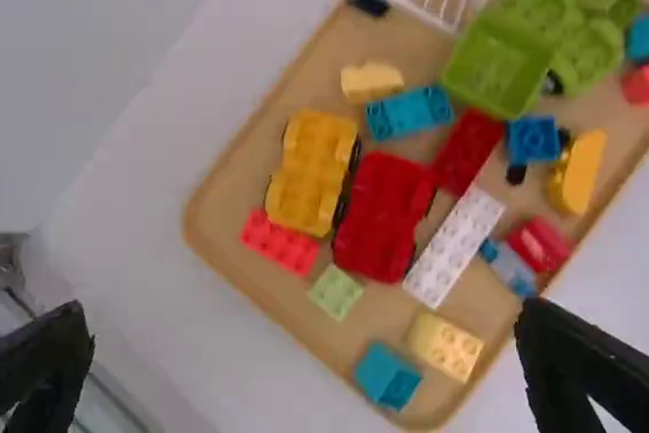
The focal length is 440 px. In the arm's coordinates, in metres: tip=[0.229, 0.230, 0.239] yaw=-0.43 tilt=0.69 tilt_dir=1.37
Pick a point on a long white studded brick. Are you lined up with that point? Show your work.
Long white studded brick: pixel (454, 246)
Where the gripper would land if it went straight down: (367, 277)
Gap right in the image ≈ 0.067 m
Gap up in the image ≈ 0.023 m
Image right, in the arm's axes = (cos(yaw), sin(yaw)) = (cos(-0.43), sin(-0.43)) = (0.909, -0.417)
Image up, in the arm's axes = (-sin(yaw), cos(yaw)) = (0.417, 0.909)
Move = gap right × image right + gap up × image up = 0.067 × (0.909, -0.417) + 0.023 × (0.417, 0.909) = (0.070, -0.007) m
New position = tip + move = (0.229, 0.230) + (0.070, -0.007) = (0.299, 0.223) m
Distance to move = √(0.070² + (-0.007)²) = 0.070 m
Lined up (within 0.02 m)? 0.070 ≥ 0.02, so no
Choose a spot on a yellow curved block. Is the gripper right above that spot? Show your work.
Yellow curved block: pixel (579, 173)
Where the gripper would land if it went straight down: (367, 277)
Gap right in the image ≈ 0.154 m
Gap up in the image ≈ 0.072 m
Image right, in the arm's axes = (cos(yaw), sin(yaw)) = (cos(-0.43), sin(-0.43)) = (0.909, -0.417)
Image up, in the arm's axes = (-sin(yaw), cos(yaw)) = (0.417, 0.909)
Move = gap right × image right + gap up × image up = 0.154 × (0.909, -0.417) + 0.072 × (0.417, 0.909) = (0.170, 0.001) m
New position = tip + move = (0.229, 0.230) + (0.170, 0.001) = (0.399, 0.231) m
Distance to move = √(0.170² + 0.001²) = 0.170 m
Lined up (within 0.02 m)? 0.170 ≥ 0.02, so no
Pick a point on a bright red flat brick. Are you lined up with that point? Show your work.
Bright red flat brick: pixel (279, 243)
Where the gripper would land if it went straight down: (367, 277)
Gap right in the image ≈ -0.072 m
Gap up in the image ≈ 0.027 m
Image right, in the arm's axes = (cos(yaw), sin(yaw)) = (cos(-0.43), sin(-0.43)) = (0.909, -0.417)
Image up, in the arm's axes = (-sin(yaw), cos(yaw)) = (0.417, 0.909)
Move = gap right × image right + gap up × image up = -0.072 × (0.909, -0.417) + 0.027 × (0.417, 0.909) = (-0.054, 0.055) m
New position = tip + move = (0.229, 0.230) + (-0.054, 0.055) = (0.175, 0.285) m
Distance to move = √((-0.054)² + 0.055²) = 0.077 m
Lined up (within 0.02 m)? 0.077 ≥ 0.02, so no
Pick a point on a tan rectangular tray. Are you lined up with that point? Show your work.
Tan rectangular tray: pixel (250, 173)
Where the gripper would land if it went straight down: (367, 277)
Gap right in the image ≈ -0.100 m
Gap up in the image ≈ 0.088 m
Image right, in the arm's axes = (cos(yaw), sin(yaw)) = (cos(-0.43), sin(-0.43)) = (0.909, -0.417)
Image up, in the arm's axes = (-sin(yaw), cos(yaw)) = (0.417, 0.909)
Move = gap right × image right + gap up × image up = -0.100 × (0.909, -0.417) + 0.088 × (0.417, 0.909) = (-0.054, 0.122) m
New position = tip + move = (0.229, 0.230) + (-0.054, 0.122) = (0.175, 0.352) m
Distance to move = √((-0.054)² + 0.122²) = 0.133 m
Lined up (within 0.02 m)? 0.133 ≥ 0.02, so no
